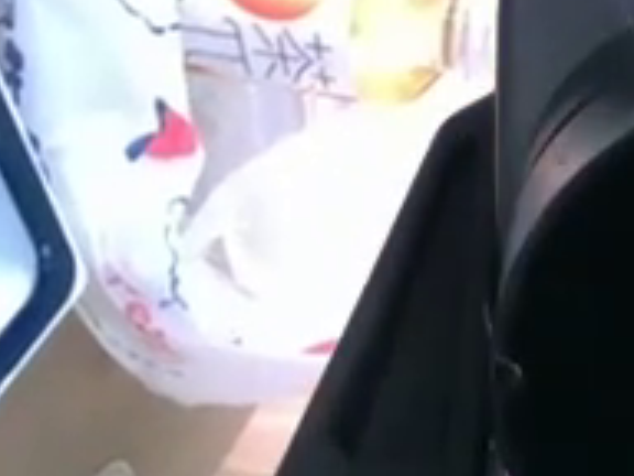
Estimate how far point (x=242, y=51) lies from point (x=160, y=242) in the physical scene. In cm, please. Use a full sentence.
The distance separating point (x=160, y=242) and point (x=242, y=51) is roughly 7.6 cm.
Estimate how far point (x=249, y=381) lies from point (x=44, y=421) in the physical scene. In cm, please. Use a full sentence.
The distance separating point (x=44, y=421) and point (x=249, y=381) is roughly 9.3 cm.
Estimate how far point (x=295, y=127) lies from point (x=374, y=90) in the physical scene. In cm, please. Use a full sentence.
The distance separating point (x=374, y=90) and point (x=295, y=127) is roughly 15.3 cm.
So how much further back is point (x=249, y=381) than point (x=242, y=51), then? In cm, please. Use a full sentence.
Point (x=249, y=381) is farther from the camera than point (x=242, y=51) by 6.2 cm.
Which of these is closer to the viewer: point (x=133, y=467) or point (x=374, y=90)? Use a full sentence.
Between point (x=133, y=467) and point (x=374, y=90), the one more in the foreground is point (x=374, y=90).
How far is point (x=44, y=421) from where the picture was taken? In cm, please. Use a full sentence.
The camera is separated from point (x=44, y=421) by 49.8 cm.
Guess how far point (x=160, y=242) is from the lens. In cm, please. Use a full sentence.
In camera coordinates, point (x=160, y=242) has a depth of 37.9 cm.
